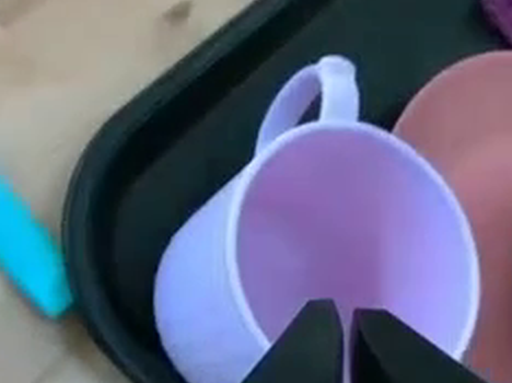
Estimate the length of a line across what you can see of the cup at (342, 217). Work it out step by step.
Physical span ≈ 10.1 cm
Opposite edges: (164, 251), (454, 196)
Span in the image = √((454 - 164)² + (251 - 196)²) = 295 px
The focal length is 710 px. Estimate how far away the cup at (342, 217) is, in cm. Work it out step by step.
Depth = focal length · physical span / span in the image = 710 · 10.1 / 295 = 24.3 cm
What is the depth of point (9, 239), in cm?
25.3
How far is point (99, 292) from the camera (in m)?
0.255
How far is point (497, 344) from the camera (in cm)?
32.4
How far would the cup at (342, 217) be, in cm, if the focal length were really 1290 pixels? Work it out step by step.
Depth = focal length · physical span / span in the image = 1290 · 10.1 / 295 = 44.2 cm
